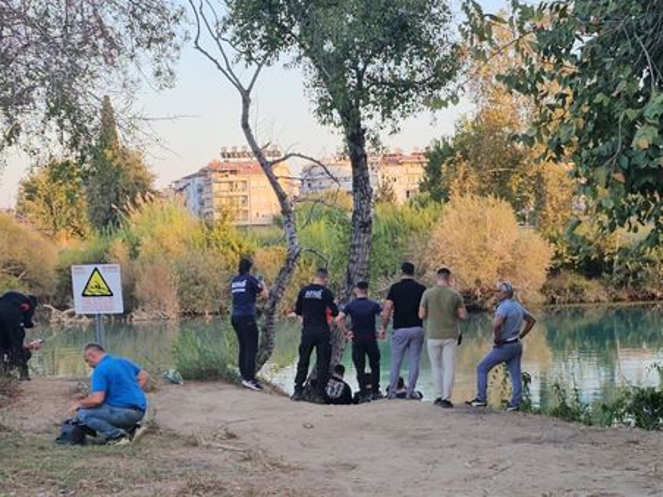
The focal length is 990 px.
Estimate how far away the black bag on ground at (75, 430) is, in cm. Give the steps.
Endpoints: (58, 433), (91, 433)
Physical span ≈ 28.6 cm
Apparent span = 91 - 58 = 33 px
Distance = focal length * physical span / apparent span = 990 * 28.6 / 33 = 858.0 cm
